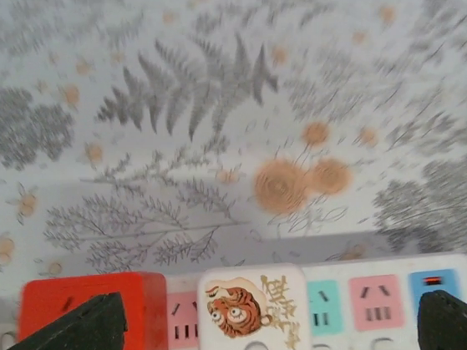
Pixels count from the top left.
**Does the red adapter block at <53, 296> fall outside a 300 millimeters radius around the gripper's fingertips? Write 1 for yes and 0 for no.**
0

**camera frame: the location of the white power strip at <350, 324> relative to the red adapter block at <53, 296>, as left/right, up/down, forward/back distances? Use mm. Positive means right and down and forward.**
161, 37, 60

